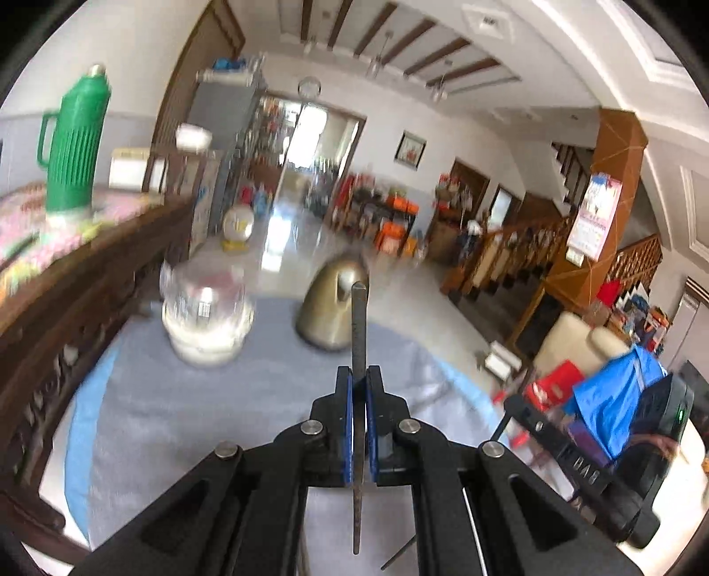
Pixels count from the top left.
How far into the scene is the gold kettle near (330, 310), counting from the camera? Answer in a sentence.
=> The range from the camera to the gold kettle near (330, 310) is 0.59 meters.
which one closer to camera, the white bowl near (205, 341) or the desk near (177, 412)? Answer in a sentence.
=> Of the white bowl near (205, 341) and the desk near (177, 412), nearest the camera position is the desk.
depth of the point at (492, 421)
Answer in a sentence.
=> The point at (492, 421) lies at roughly 0.55 meters from the camera.
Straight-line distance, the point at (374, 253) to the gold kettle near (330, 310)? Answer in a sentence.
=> Measured in 3D, the distance from the point at (374, 253) to the gold kettle near (330, 310) is 3.48 meters.
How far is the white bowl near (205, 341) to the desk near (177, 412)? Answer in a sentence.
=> The vector from the white bowl near (205, 341) to the desk near (177, 412) has a length of 0.13 meters.
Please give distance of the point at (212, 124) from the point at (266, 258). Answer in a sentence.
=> distance from the point at (212, 124) to the point at (266, 258) is roughly 1.53 meters
